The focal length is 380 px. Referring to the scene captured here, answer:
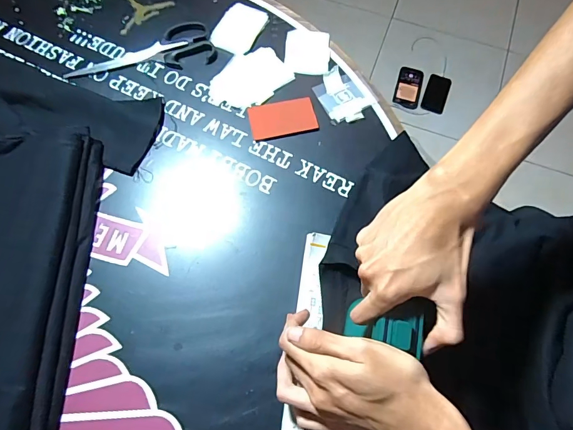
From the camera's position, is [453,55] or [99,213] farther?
[453,55]

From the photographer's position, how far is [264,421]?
37.9cm

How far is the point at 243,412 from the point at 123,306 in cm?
17.1

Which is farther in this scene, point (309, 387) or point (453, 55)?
point (453, 55)

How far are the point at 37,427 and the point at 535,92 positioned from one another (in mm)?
531

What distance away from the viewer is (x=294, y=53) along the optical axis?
54.0 cm

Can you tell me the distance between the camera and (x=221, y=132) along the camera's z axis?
498 mm

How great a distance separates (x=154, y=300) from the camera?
423 mm

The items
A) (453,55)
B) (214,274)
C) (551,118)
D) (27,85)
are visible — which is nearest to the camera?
(551,118)

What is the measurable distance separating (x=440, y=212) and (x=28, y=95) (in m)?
0.50

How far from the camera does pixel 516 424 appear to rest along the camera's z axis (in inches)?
16.25

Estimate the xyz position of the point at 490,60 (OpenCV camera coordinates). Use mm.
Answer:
(652, -493, 1220)

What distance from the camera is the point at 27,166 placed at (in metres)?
0.43

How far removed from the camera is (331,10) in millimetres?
1316

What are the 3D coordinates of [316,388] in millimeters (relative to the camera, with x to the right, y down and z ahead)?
(25, 145, 318)

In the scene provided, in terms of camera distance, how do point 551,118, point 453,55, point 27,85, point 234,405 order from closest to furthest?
point 551,118, point 234,405, point 27,85, point 453,55

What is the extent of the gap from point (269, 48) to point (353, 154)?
0.630 ft

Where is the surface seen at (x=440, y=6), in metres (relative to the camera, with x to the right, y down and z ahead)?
(0.534, -0.722, 1.319)

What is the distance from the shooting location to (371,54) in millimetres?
1383

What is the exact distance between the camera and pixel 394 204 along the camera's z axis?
0.34 metres

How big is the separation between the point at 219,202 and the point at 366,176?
183mm

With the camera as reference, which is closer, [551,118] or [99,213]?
[551,118]

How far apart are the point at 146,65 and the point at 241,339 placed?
15.31 inches
